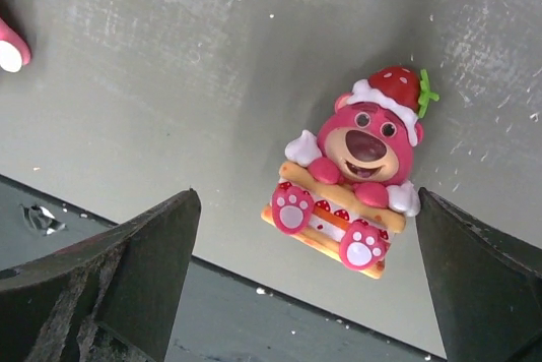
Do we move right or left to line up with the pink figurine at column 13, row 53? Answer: left
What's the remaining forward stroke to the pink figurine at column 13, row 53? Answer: roughly 0.052m
